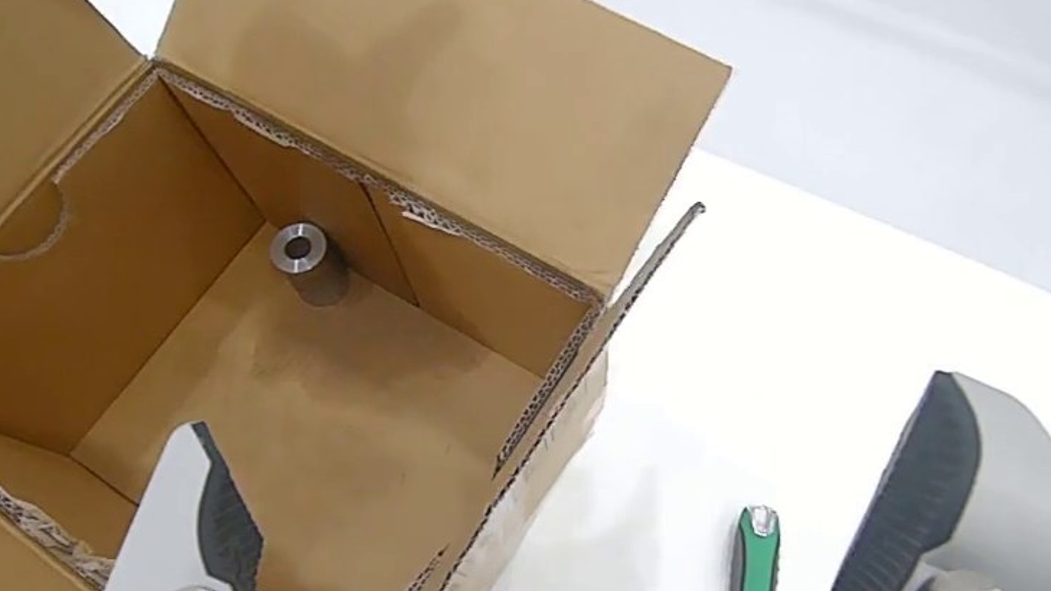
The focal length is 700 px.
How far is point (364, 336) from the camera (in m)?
0.49
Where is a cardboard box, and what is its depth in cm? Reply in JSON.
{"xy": [15, 227], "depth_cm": 36.5}
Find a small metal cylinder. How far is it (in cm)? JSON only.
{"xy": [303, 254], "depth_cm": 47.6}
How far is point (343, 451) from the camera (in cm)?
46.6
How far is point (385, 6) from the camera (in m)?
0.35
